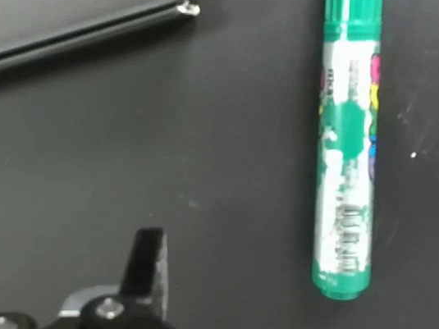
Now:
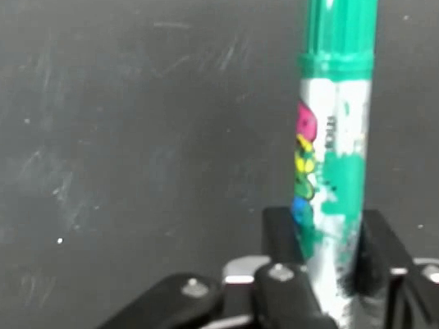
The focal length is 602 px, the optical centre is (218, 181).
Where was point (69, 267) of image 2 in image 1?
[415, 200]
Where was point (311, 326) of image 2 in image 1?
on the gripper
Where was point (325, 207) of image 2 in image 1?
moved
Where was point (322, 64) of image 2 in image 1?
moved
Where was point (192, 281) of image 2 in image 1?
on the gripper
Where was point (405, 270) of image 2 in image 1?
on the gripper
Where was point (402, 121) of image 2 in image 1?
out of view
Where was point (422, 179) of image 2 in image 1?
out of view
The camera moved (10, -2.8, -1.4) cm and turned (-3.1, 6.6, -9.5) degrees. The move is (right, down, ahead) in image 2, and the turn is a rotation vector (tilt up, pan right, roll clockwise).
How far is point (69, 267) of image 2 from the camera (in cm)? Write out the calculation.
In image 1: (415, 200)
Lens distortion: small
Without the rotation = (415, 200) rotated by (3.1, -6.6, 9.5) degrees = (338, 193)
Shift in x = 338 - 69 = 269 px
Pixels from centre = 338 - 218 = 120 px
Depth = (focal length * move right - pixels from centre * move ahead) / shift = (602 * 10 - 120 * (-1.4)) / 269 = (6020 - (-168)) / 269 = 6188 / 269 = 23.0 cm
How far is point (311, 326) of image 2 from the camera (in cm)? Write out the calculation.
In image 1: it moves with the camera, so can't triangulate
Estimated depth ≈ 10.2 cm
